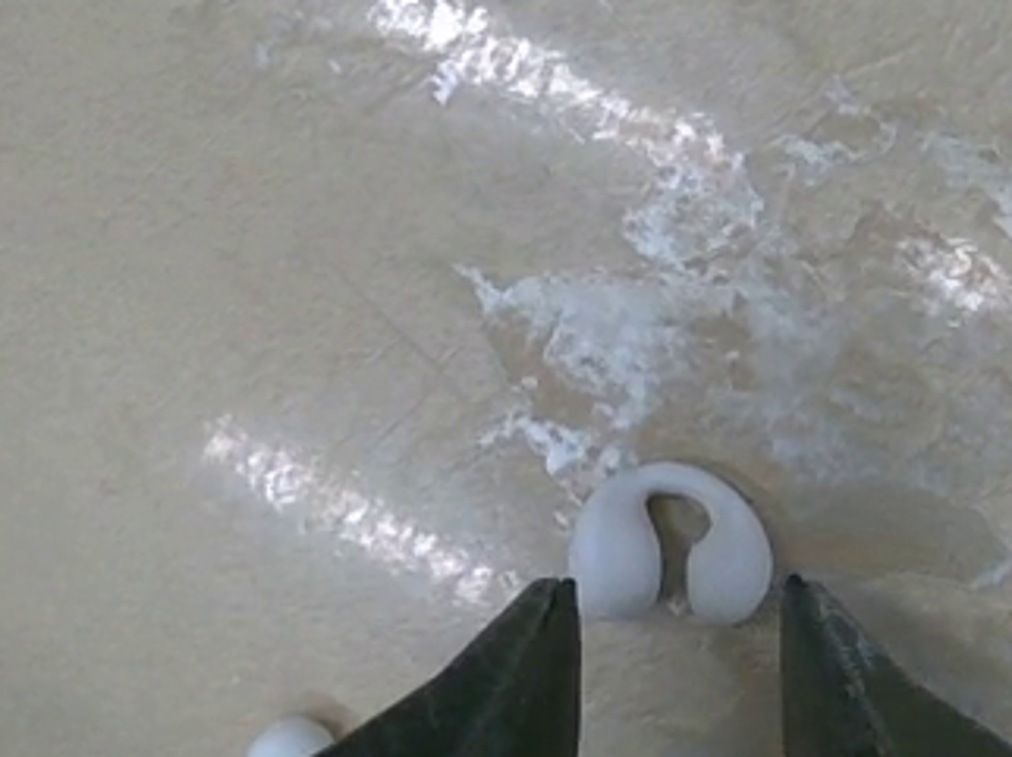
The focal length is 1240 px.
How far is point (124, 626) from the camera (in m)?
0.199
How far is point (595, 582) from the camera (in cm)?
17.6
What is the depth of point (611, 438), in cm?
18.2
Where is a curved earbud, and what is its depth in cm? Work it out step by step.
Position in the image: (617, 557)
Endpoints: (574, 537), (768, 546)
Apparent span = √((768 - 574)² + (546 - 537)²) = 194 px
Actual span ≈ 2.8 cm
Distance from the camera = focal length · actual span / apparent span = 1240 · 2.8 / 194 = 17.9 cm
